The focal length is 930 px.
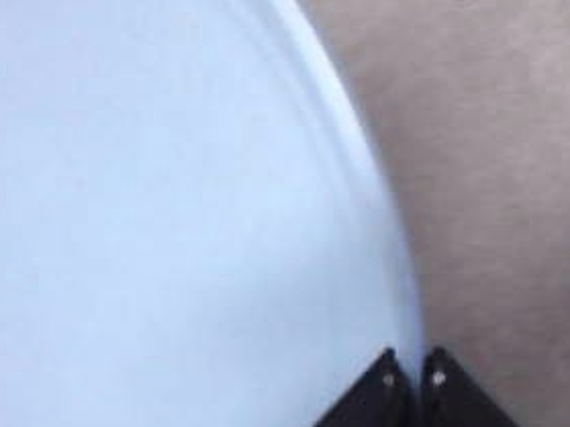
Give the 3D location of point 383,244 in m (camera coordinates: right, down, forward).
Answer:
(0.015, 0.005, 0.142)

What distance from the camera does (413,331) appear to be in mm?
138

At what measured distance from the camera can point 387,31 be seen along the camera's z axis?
0.406 metres

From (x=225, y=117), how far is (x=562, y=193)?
215 millimetres

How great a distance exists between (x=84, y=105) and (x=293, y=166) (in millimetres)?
42

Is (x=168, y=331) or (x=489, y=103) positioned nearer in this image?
(x=168, y=331)

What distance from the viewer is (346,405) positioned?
0.363 feet

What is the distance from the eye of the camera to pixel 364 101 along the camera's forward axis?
41.3cm

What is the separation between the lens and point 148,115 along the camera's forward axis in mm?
162

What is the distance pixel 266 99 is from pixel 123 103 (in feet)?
0.093

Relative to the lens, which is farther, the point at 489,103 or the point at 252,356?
the point at 489,103

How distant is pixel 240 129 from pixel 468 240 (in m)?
0.229

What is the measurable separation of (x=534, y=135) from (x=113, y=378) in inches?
8.58

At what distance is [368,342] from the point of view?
0.148 meters

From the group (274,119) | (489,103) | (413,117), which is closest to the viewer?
(274,119)

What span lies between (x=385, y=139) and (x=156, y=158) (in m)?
0.250

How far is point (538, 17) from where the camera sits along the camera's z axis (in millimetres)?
349

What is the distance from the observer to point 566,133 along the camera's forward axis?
1.105 feet

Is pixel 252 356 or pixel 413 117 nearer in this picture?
pixel 252 356

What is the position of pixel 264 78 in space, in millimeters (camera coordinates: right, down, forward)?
(-3, -21, 148)

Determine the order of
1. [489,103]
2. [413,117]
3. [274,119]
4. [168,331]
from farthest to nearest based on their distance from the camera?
1. [413,117]
2. [489,103]
3. [168,331]
4. [274,119]

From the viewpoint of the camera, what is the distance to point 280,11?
0.456 ft

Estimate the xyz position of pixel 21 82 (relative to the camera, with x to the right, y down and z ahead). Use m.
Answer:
(-0.046, -0.023, 0.173)
